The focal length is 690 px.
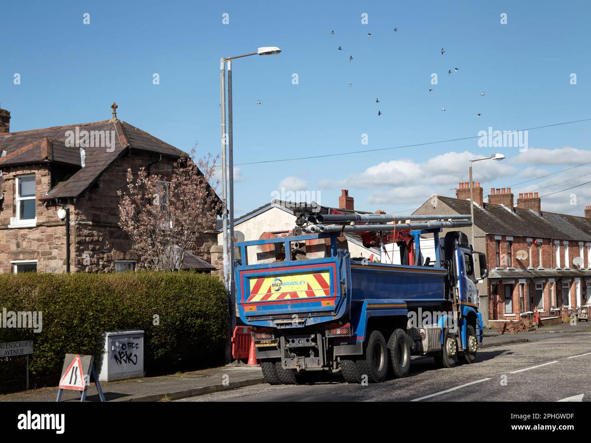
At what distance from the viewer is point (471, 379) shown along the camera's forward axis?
14.4 metres

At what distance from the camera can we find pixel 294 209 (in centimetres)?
1405

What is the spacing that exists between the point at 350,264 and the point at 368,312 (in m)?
1.11

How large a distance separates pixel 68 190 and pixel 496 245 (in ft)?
97.6

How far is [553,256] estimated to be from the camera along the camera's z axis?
51.0 metres

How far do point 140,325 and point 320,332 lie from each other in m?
4.87

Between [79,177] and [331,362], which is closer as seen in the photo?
[331,362]

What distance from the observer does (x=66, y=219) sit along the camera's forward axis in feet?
74.0

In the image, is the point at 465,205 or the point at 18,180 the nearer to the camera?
the point at 18,180

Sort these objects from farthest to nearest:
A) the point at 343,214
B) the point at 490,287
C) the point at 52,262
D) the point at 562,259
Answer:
the point at 562,259, the point at 490,287, the point at 52,262, the point at 343,214

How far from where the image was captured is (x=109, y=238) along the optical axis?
2383cm

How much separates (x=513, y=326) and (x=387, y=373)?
24447 millimetres

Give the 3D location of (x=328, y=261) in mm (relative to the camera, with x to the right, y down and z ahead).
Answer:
(654, 797, 13687)

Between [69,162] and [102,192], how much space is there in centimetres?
160

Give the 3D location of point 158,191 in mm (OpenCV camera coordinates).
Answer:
(-5019, -1114, 25283)

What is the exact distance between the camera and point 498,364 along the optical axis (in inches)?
706

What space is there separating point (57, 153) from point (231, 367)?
1060 centimetres

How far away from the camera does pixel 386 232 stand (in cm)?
1737

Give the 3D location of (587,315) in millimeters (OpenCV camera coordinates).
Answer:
(21500, 6934, 50617)

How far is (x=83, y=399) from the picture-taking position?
11040 mm

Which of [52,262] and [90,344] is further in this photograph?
[52,262]

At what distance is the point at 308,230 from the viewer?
44.5 ft

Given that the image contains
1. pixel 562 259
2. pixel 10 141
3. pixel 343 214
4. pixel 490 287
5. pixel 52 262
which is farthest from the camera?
pixel 562 259
